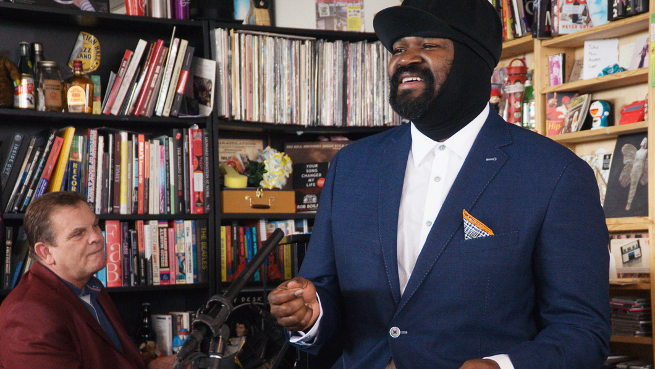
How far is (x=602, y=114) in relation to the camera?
3155 mm

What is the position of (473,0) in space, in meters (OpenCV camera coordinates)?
(0.31, -0.39, 1.53)

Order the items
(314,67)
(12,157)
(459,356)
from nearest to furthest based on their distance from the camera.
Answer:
(459,356)
(12,157)
(314,67)

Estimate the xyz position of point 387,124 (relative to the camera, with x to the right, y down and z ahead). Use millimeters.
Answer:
(295, -298, 3552)

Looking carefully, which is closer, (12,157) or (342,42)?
(12,157)

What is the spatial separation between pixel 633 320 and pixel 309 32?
6.35 ft

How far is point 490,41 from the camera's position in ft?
5.10

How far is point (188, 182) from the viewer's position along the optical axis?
3.20 meters

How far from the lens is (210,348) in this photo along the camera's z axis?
1017 mm

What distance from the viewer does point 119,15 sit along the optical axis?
10.2 feet

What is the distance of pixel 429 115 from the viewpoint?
152 centimetres

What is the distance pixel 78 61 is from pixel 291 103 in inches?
37.4

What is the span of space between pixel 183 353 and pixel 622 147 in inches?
104

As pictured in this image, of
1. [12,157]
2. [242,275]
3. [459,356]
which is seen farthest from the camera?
[12,157]

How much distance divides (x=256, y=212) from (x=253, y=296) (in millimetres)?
403

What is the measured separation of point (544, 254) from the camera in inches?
53.0

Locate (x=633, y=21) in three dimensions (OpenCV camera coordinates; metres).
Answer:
(1.27, -0.67, 2.94)

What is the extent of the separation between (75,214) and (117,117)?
0.76 m

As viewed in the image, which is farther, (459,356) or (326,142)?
(326,142)

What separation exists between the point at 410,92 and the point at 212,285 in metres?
1.92

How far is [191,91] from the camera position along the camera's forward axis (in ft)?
10.7

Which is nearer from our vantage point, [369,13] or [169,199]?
[169,199]

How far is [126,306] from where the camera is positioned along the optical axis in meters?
3.30
